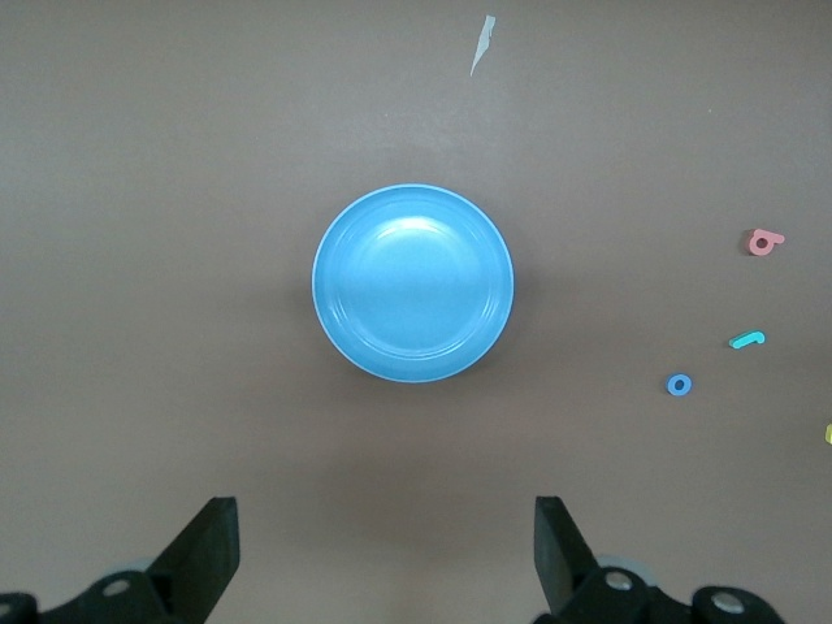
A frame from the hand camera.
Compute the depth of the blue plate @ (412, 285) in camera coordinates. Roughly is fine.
about 51 cm
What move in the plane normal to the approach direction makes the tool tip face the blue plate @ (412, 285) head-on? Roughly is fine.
right by 0 cm, up by 6 cm
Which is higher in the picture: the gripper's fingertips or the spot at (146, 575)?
the gripper's fingertips
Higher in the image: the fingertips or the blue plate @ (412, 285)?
the blue plate @ (412, 285)
